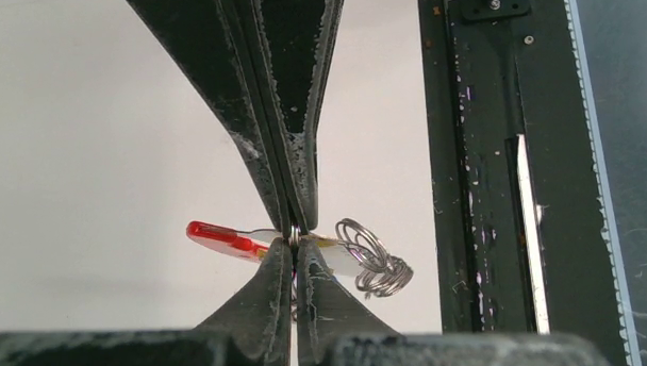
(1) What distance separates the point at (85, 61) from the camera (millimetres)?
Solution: Approximately 595 mm
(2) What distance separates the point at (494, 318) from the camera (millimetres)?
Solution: Approximately 434 mm
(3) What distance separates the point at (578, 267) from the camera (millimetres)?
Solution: Approximately 433 mm
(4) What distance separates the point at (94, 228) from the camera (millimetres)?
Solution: Approximately 529 mm
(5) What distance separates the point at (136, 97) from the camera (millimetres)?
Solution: Approximately 566 mm
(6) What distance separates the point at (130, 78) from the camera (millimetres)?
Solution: Approximately 576 mm
